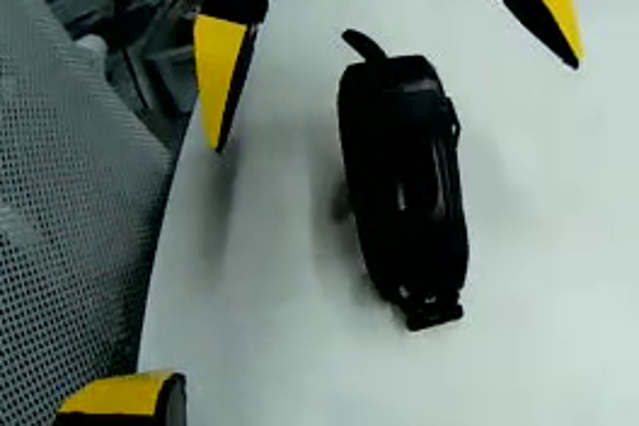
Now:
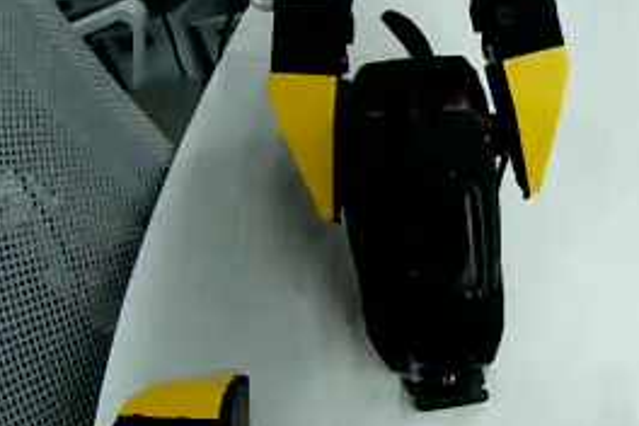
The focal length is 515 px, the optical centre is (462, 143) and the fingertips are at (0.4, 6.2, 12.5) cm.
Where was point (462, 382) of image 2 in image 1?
[442, 301]
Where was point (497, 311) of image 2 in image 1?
[462, 238]
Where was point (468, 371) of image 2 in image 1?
[446, 292]
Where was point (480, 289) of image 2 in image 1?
[447, 219]
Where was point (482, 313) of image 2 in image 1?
[451, 240]
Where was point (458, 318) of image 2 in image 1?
[434, 247]
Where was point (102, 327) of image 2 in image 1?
[110, 338]
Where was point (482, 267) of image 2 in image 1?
[449, 203]
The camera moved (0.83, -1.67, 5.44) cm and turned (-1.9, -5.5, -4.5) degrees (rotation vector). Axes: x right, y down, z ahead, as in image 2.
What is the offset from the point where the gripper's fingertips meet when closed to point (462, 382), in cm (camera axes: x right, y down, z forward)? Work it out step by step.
Same point in image 1: (442, 301)
Lens distortion: too large to triangulate
Depth ≈ 14.9 cm
Right of the camera ≈ 0.0 cm
Down from the camera ≈ 7.5 cm
From the fingertips = (right, down, depth) − fingertips = (0.0, 7.5, 14.9) − (0.4, 6.2, 12.5) = (-0.4, 1.3, 2.4) cm
Would closing now pinch that exact spot? no
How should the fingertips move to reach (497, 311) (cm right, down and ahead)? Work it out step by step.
Same point in image 1: (462, 238)
Lens distortion: small
Corrected for the turn = (462, 238) rotated by (1.9, 5.5, 4.5) degrees = (505, 222)
Parallax in y = 222 − 311 = -89 px
Pixels from centre = 222 − 143 = 79 px
Depth = (focal length × move down − pixels from centre × move ahead) ÷ parallax = (515 × (-1.67) − 79 × 5.44) ÷ (-89) = (-860.05 − 429.76) ÷ (-89) = -1289.81 ÷ (-89) = 14.5 cm
Right of the camera ≈ 1.0 cm
Down from the camera ≈ 4.9 cm
From the fingertips = (right, down, depth) − fingertips = (1.0, 4.9, 14.5) − (0.4, 6.2, 12.5) = (0.6, -1.3, 2.0) cm
Would closing now pinch that exact spot? no
